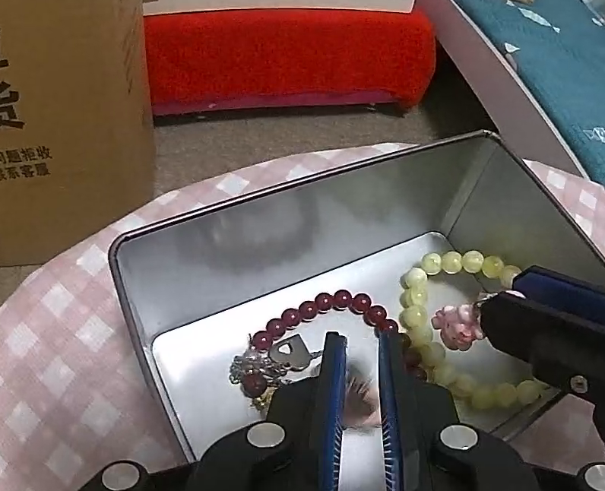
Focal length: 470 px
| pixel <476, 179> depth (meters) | 0.184 |
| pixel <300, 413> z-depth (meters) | 0.091 |
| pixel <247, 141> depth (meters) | 1.255 |
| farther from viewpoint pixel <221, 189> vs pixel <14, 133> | pixel <14, 133> |
